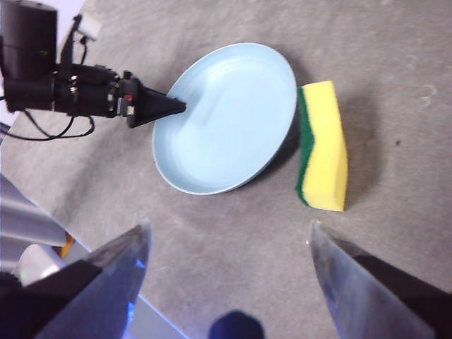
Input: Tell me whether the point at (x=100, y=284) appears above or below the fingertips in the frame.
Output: Below.
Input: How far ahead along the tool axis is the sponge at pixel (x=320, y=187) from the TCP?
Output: 10.8 cm.
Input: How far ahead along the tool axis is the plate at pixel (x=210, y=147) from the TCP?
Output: 26.7 cm.
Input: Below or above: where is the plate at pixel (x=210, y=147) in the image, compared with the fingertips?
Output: Above.
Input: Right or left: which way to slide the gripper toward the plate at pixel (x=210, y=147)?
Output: Left.
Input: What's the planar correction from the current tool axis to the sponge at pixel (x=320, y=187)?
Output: 6.9 cm right, 3.0 cm down.
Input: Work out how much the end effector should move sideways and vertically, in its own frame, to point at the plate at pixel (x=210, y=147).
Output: 2.5 cm left, 4.8 cm down.
